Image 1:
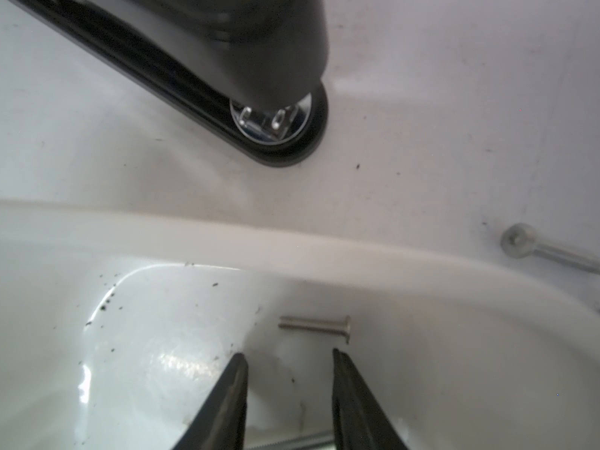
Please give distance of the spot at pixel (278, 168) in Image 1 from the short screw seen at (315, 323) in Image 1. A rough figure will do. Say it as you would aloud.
Six centimetres
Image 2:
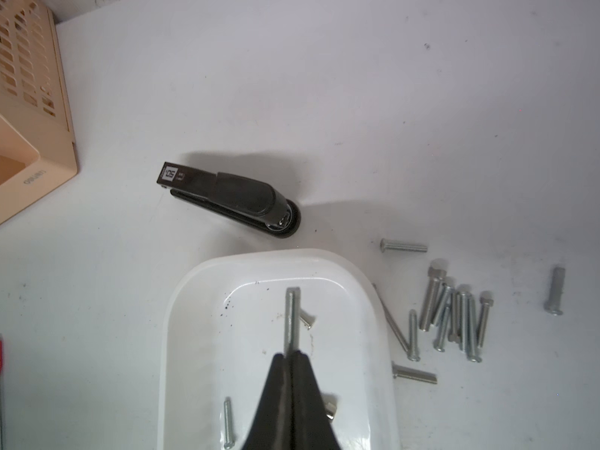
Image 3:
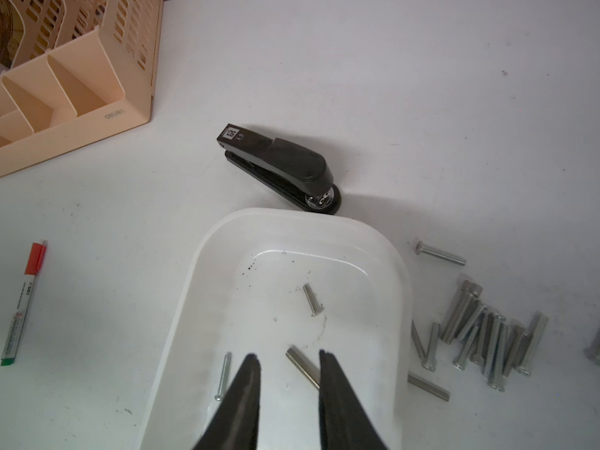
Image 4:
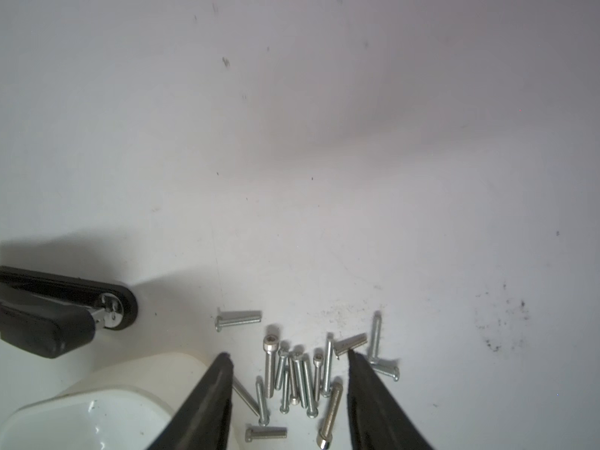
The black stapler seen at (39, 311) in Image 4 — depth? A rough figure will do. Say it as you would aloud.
Seventeen centimetres
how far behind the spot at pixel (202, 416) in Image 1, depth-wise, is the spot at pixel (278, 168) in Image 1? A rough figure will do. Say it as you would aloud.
Three centimetres
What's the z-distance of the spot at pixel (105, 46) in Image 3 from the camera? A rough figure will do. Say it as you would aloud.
Thirty centimetres
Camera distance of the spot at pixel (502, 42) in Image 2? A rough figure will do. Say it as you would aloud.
Twenty-five centimetres
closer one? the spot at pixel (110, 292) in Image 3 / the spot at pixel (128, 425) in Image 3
The spot at pixel (128, 425) in Image 3
